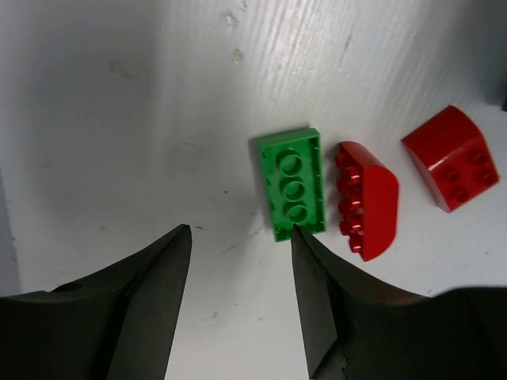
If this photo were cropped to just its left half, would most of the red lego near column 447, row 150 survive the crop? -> no
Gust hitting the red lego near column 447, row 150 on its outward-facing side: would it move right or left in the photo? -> left
